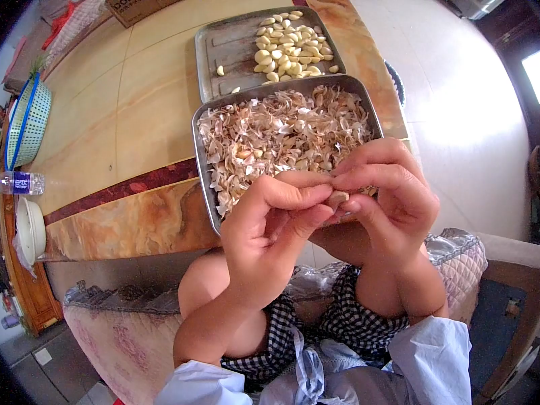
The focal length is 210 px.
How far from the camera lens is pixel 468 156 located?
0.70 meters

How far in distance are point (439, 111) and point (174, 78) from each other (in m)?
1.12

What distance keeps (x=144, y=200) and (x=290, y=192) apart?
0.991 feet

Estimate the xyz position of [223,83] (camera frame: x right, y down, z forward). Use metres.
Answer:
(-0.078, -0.195, 0.295)

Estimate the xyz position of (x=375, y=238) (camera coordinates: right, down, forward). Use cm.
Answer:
(7.1, 2.5, 12.7)

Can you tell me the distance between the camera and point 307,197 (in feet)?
0.36

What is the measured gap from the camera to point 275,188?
4.36 inches

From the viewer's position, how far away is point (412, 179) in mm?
102

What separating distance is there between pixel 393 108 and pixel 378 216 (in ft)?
0.92

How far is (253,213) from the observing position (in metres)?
0.12

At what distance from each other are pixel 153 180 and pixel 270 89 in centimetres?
23.7

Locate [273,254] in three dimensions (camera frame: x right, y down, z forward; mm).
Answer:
(2, 32, 127)

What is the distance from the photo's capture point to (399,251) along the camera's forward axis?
0.13 m

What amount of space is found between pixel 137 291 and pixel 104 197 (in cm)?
43.9

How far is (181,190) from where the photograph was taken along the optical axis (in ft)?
1.01

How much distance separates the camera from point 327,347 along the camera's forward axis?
0.33 m

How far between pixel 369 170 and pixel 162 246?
1.085 ft

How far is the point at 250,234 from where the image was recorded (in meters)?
0.12
